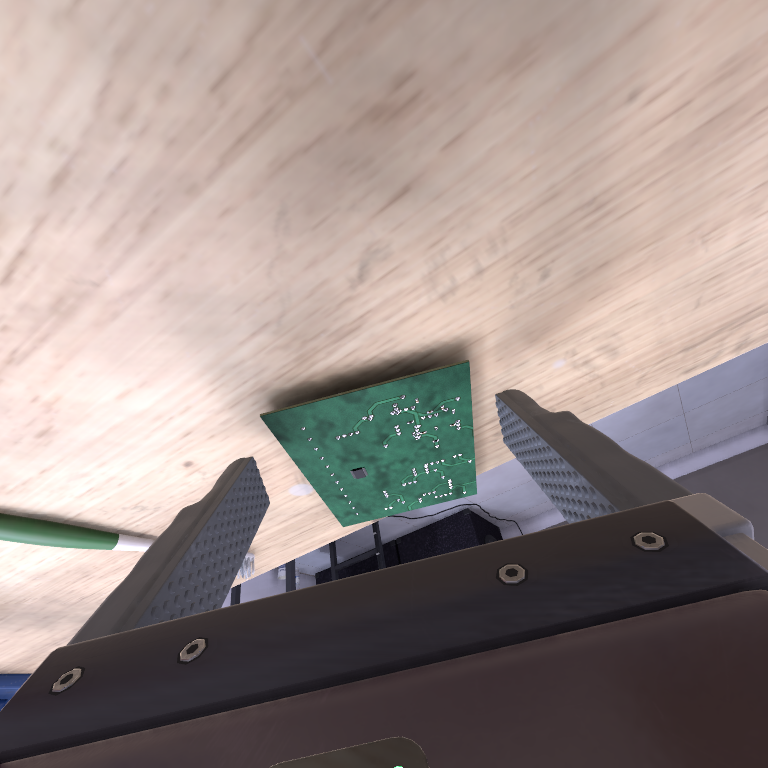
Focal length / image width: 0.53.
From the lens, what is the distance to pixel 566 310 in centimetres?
17.4

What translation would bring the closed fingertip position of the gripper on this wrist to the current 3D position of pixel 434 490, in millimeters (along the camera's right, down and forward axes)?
(33, 36, 72)

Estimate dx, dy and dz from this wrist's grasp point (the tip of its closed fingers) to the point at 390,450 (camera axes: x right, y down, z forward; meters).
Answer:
(0.005, 0.005, 0.029)

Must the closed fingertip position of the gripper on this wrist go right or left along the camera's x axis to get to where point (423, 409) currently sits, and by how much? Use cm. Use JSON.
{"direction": "right", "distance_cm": 2.0}

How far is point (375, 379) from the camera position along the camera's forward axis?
0.186 metres

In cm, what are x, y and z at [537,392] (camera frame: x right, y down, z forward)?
(7.9, 0.4, 21.5)

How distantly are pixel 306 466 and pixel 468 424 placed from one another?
0.083m

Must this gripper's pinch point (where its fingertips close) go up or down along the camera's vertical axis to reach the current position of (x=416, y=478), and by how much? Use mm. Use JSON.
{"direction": "down", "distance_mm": 25}

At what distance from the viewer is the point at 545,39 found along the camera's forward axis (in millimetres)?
103

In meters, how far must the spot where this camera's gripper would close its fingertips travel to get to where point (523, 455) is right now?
0.061

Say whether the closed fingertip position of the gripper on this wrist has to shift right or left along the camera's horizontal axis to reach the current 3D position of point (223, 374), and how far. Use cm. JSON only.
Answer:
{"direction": "left", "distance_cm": 6.3}

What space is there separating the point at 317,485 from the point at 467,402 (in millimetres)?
94

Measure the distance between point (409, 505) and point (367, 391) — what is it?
12.0 centimetres

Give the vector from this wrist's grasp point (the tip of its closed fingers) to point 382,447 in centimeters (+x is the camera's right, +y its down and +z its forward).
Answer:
(0.1, 0.3, 2.6)

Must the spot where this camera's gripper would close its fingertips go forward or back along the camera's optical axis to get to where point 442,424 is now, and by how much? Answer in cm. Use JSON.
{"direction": "forward", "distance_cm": 1.9}

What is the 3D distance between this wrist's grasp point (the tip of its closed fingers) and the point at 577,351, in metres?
0.103

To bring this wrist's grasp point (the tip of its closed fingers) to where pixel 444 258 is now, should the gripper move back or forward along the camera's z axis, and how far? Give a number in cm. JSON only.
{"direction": "back", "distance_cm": 3.8}

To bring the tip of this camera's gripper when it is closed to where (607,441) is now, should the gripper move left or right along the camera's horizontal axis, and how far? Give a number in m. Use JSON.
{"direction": "right", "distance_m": 0.063}

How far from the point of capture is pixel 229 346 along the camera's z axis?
158 mm

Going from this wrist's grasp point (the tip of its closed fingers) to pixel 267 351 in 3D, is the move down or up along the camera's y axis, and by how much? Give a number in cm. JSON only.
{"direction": "up", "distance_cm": 4.1}
